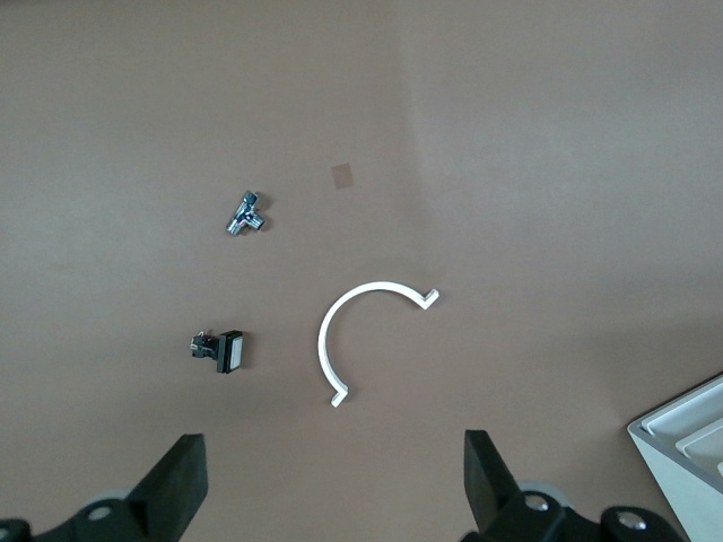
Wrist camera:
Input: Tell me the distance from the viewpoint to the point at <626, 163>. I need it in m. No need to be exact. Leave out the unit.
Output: 0.56
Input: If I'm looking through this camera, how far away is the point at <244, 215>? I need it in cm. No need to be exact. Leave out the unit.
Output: 55
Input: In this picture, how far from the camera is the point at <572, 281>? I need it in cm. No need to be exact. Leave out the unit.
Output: 57
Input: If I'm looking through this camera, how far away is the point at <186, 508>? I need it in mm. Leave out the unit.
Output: 132
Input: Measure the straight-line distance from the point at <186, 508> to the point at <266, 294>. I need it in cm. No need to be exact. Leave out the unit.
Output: 45
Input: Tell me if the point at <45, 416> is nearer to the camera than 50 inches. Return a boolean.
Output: true
